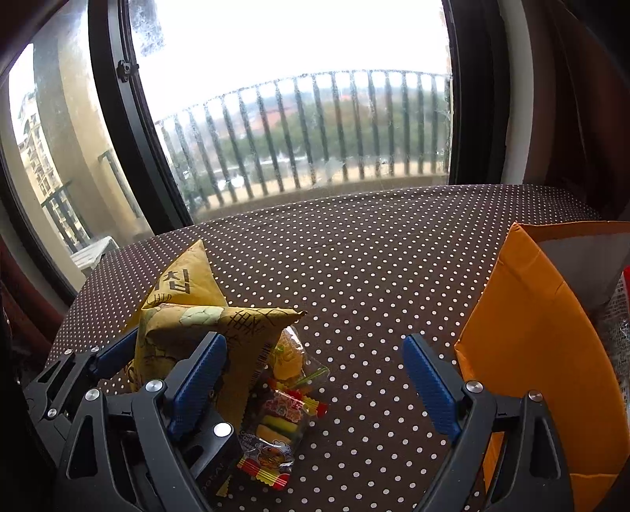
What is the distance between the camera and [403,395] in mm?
145

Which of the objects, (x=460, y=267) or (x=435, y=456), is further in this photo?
(x=460, y=267)

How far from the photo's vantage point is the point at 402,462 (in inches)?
4.32

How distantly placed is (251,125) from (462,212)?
43.8 cm

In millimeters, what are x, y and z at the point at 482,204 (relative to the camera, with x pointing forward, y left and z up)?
(301, -260, 105)

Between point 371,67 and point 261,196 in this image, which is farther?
point 261,196

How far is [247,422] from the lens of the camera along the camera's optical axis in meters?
0.126

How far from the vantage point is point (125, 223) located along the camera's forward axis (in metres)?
1.757

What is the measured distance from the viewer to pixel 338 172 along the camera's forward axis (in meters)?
0.536

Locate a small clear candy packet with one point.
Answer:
[276, 425]

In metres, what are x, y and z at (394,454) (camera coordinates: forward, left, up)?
(0.115, -0.050, -0.115)

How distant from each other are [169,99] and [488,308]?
612 millimetres

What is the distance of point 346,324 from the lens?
195 mm

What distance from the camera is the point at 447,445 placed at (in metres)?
0.110

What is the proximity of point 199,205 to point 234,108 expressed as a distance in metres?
0.264

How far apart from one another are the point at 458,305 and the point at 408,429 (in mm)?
117

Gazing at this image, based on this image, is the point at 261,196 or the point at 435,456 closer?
the point at 435,456

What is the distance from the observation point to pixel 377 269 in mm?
236

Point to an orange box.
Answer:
(532, 355)
